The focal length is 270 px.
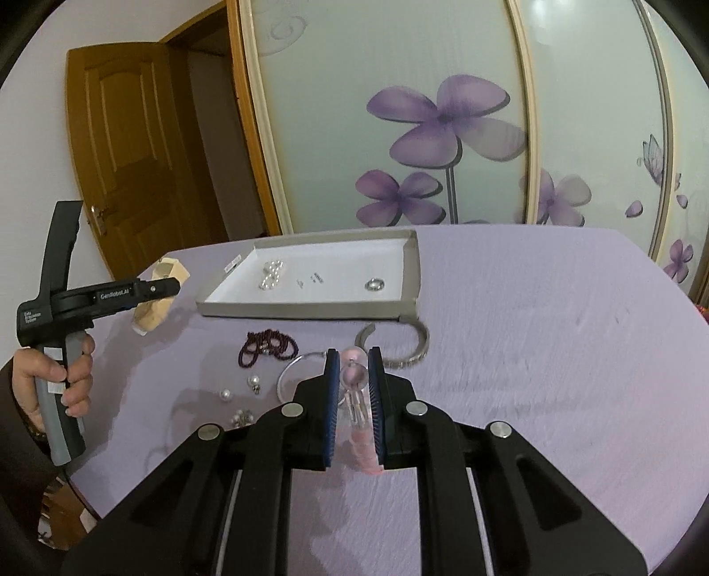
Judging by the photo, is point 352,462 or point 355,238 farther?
point 355,238

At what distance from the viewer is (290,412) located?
0.237 feet

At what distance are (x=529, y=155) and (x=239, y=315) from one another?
2.781 ft

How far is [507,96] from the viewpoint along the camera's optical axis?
54.6 centimetres

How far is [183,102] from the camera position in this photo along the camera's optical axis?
1.277 m

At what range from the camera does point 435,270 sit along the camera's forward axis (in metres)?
0.356

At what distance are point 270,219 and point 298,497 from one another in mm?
863

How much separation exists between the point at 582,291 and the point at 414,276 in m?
0.234

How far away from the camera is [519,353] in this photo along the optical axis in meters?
0.216

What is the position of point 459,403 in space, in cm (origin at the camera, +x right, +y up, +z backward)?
(8.2, -9.1, -19.0)

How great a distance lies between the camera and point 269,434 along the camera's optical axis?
0.062 m

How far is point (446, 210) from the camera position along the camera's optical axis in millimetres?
789

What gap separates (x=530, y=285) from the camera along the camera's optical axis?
296 millimetres

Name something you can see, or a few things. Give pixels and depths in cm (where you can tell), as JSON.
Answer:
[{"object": "tray", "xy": [409, 274], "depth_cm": 34.5}, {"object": "beige box", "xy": [155, 306], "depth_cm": 21.2}, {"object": "dark red bead bracelet", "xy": [266, 348]}, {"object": "thin silver hoop", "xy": [292, 375]}, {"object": "pink bead bracelet", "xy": [355, 376]}, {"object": "silver cuff bangle", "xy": [418, 351]}]

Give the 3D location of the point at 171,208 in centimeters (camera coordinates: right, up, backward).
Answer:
(-112.6, 49.1, -135.7)

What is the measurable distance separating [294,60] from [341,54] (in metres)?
0.145

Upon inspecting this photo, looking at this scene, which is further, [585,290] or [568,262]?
[568,262]

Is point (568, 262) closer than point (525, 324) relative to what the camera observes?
No
